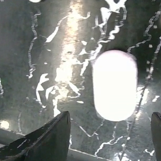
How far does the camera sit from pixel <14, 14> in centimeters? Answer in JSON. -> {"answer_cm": 21.0}
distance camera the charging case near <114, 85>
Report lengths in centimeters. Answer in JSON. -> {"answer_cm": 18.0}
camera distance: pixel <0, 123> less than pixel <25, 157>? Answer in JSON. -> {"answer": false}
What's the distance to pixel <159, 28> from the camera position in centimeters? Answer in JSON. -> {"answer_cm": 17.5}
